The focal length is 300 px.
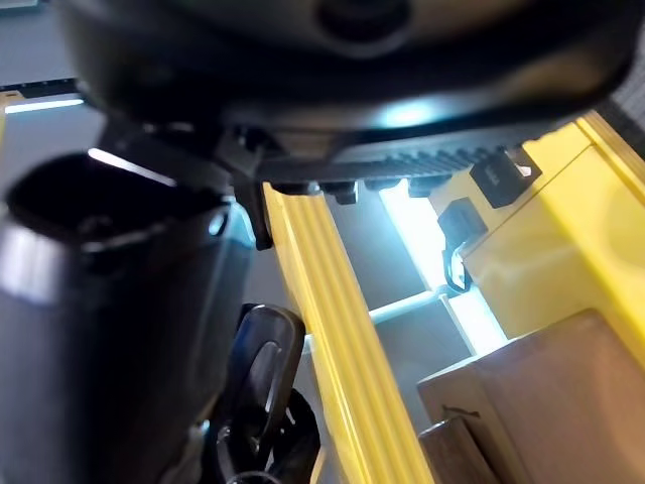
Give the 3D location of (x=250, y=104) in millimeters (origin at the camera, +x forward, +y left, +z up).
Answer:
(49, 13, 23)

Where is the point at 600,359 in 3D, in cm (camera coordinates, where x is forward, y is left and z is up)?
(45.1, -40.1, -16.5)

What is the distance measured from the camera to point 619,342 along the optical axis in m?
0.47

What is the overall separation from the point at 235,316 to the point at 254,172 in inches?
1.51

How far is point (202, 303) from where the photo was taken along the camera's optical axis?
6.6 centimetres

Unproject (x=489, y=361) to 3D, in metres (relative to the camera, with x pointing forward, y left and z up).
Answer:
(0.429, -0.222, -0.158)

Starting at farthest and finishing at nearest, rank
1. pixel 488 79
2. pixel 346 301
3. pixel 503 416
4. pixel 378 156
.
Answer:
pixel 503 416
pixel 346 301
pixel 378 156
pixel 488 79

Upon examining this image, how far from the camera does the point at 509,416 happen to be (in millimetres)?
402

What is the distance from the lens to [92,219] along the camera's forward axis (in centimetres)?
5.1

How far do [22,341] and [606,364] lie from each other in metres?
0.63

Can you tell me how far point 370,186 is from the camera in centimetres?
8.8

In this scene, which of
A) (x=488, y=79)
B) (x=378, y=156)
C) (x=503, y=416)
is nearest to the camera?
(x=488, y=79)

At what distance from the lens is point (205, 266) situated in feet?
0.21

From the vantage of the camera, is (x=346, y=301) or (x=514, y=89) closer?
(x=514, y=89)

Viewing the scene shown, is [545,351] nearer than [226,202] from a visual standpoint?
No

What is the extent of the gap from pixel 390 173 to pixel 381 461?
208 mm

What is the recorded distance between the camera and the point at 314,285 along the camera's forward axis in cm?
24.6

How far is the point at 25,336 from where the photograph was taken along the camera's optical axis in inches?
1.87

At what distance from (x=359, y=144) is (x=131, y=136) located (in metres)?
0.04

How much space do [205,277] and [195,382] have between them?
1.06 inches

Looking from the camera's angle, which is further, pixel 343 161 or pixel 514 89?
pixel 343 161

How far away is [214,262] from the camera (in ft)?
0.22

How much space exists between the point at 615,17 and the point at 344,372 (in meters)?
0.22
